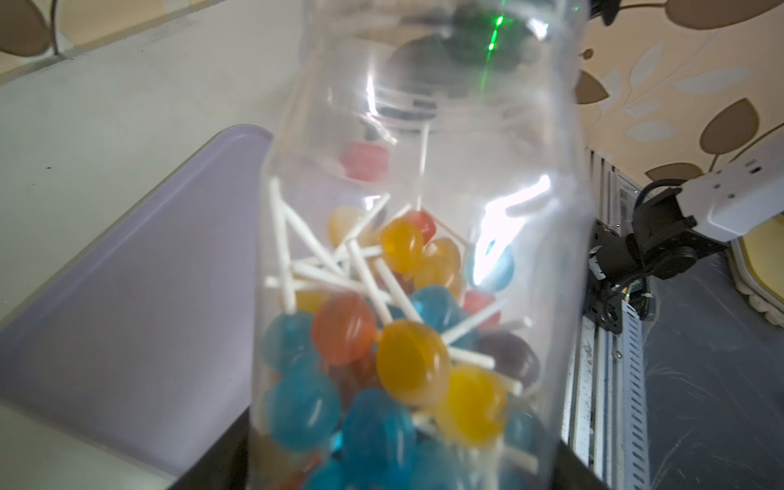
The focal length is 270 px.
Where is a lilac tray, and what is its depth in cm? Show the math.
Location: (126, 349)
Edge pixels: (105, 233), (249, 388)
Size in pixels = sqrt((249 - 105)^2 + (388 - 233)^2) = 212 px
Physical size ≈ 19.2 cm
Distance = focal length * physical size / size in pixels = 270 * 19.2 / 212 = 24.5 cm
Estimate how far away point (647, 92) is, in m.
0.525
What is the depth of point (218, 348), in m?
0.248
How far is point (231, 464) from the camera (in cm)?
6.5
